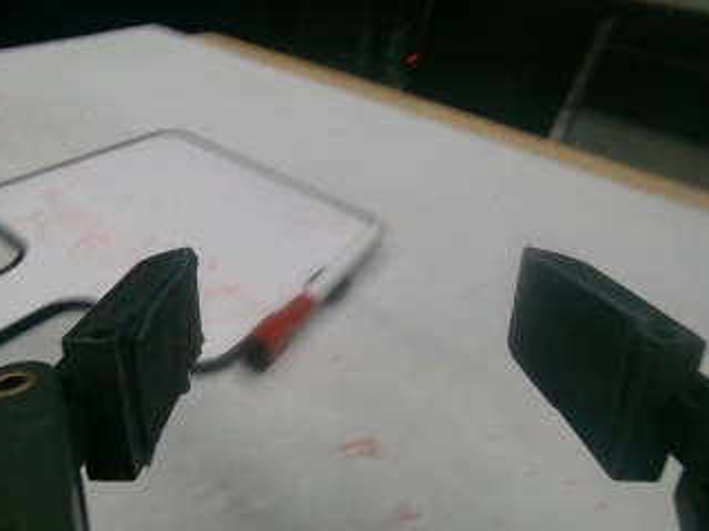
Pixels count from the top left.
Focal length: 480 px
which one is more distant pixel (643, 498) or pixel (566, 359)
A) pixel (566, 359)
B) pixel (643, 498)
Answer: B
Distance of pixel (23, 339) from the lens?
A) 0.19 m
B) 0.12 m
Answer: A
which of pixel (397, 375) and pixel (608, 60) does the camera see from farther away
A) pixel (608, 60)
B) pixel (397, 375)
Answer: A
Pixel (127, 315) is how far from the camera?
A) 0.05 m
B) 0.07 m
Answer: B
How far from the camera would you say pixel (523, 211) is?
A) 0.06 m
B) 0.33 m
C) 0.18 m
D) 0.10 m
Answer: B
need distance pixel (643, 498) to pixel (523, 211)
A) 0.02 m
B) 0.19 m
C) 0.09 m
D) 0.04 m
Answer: B
